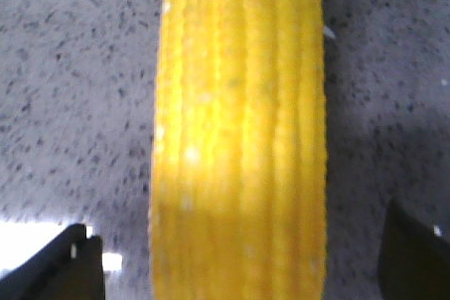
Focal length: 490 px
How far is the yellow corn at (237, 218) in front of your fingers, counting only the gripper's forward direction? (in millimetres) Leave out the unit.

11

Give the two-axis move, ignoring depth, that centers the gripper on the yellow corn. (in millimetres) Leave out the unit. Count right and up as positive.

(-1, +4)

